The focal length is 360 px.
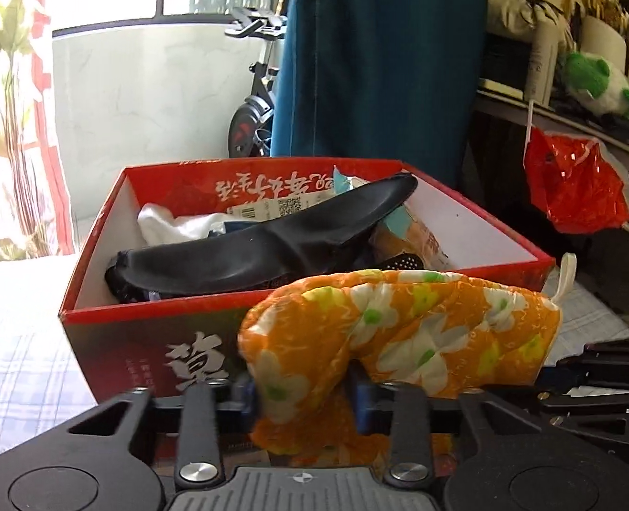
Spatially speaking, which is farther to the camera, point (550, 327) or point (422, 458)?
point (550, 327)

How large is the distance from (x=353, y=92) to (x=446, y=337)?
394 mm

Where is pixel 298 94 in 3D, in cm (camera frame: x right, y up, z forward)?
(-2.0, 20.6, 42.5)

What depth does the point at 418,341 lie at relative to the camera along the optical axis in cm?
13.8

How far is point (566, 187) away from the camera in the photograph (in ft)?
1.181

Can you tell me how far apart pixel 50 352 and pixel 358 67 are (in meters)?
0.482

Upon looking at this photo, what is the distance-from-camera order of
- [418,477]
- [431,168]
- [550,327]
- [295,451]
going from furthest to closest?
[431,168]
[550,327]
[295,451]
[418,477]

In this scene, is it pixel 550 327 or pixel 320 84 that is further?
pixel 320 84

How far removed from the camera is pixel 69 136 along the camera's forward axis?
1.440 m

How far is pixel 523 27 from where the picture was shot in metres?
0.447

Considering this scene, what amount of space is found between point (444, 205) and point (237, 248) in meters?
0.207

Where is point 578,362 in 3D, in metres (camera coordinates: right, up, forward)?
(0.176, -0.066, 0.181)

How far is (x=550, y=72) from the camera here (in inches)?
16.97

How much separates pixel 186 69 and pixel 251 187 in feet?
5.645

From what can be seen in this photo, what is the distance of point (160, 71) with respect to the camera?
5.177ft

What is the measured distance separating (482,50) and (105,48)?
1.747 meters

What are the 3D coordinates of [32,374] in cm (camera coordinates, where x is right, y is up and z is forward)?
(-24.7, -9.9, 22.8)

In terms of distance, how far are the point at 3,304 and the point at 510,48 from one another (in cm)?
85.6

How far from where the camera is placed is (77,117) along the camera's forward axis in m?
1.422

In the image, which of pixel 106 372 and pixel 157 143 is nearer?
pixel 106 372

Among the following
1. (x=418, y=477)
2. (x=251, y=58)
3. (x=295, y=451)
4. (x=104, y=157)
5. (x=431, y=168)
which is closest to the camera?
(x=418, y=477)

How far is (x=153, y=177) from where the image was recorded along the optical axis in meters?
0.314

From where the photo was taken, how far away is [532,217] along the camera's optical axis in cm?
72.9
